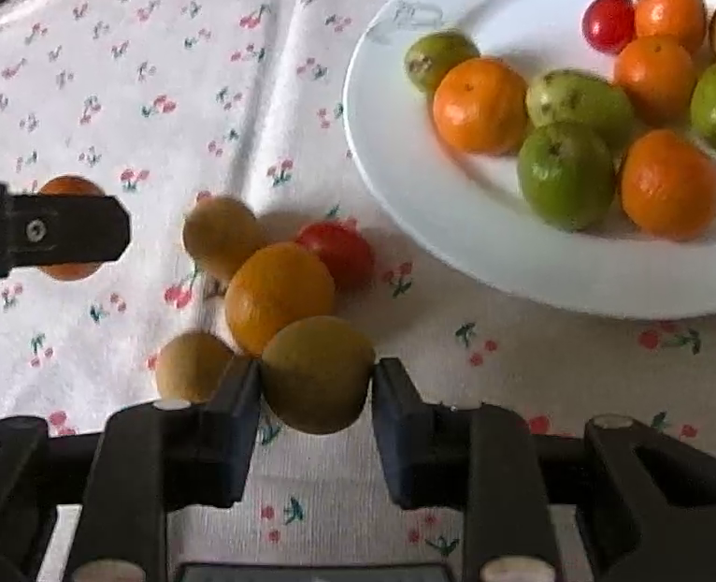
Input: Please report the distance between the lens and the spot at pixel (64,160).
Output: 292 millimeters.
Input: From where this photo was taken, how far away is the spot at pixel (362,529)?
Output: 173 millimeters.
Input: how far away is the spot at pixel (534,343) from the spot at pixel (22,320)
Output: 183 millimeters.
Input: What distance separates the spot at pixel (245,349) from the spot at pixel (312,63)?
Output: 144 millimeters.
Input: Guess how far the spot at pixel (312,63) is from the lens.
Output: 285 millimeters.
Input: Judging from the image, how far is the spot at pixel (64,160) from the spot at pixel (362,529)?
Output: 216 millimeters.
